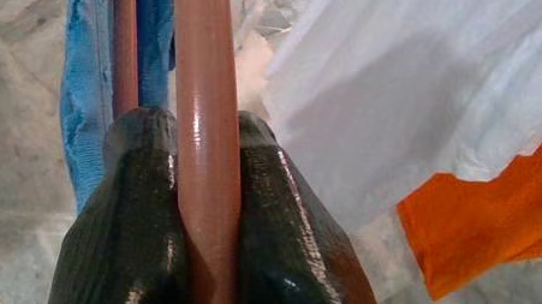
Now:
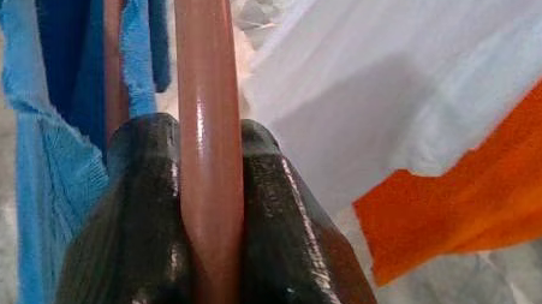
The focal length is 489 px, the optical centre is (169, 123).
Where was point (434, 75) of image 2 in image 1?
[471, 72]
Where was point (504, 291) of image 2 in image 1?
out of view
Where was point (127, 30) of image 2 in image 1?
moved
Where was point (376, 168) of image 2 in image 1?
[415, 171]
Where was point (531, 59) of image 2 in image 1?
out of view
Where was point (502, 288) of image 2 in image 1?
out of view
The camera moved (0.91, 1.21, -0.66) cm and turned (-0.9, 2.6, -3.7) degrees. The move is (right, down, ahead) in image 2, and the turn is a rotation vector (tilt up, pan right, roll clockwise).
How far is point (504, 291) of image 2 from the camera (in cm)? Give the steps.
Match in image 1: out of view, so can't triangulate
Depth by eye ≈ 94.3 cm
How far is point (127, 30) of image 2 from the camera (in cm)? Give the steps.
Match in image 1: it moved, so can't triangulate
Depth by eye ≈ 11.2 cm
